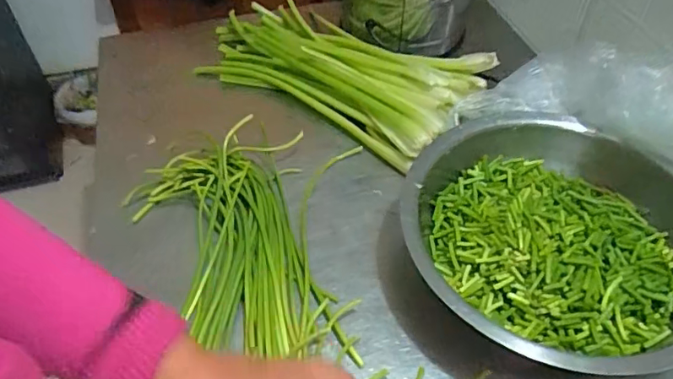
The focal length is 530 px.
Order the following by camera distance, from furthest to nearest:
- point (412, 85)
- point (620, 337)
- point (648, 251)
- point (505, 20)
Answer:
point (505, 20) > point (412, 85) > point (648, 251) > point (620, 337)

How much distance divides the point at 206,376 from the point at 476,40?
0.784m

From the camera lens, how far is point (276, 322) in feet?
2.082

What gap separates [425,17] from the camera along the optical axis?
96.6 centimetres

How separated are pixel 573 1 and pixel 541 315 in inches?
20.65

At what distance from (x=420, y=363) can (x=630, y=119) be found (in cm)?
38.0

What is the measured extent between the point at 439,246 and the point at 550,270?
0.445 feet

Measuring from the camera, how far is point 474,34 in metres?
0.965

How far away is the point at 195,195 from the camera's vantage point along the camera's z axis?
0.763m

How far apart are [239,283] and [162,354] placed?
27.8 cm

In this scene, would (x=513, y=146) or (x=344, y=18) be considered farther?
(x=344, y=18)

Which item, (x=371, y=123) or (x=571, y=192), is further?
(x=371, y=123)

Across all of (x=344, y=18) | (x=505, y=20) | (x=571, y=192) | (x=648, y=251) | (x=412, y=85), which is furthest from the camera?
(x=344, y=18)

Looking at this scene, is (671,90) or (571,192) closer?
(671,90)

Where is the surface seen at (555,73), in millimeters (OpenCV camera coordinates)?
(303, -160, 750)

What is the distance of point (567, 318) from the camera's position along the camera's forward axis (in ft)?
1.898

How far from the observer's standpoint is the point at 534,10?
0.901 meters

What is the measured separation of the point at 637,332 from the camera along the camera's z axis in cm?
57.7

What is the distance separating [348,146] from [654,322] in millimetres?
474

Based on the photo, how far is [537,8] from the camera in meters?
0.898

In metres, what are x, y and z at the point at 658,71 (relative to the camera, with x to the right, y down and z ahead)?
(0.374, -0.137, 0.631)

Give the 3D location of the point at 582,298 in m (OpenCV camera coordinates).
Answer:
(0.268, 0.119, 0.582)

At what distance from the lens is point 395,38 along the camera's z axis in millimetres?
962
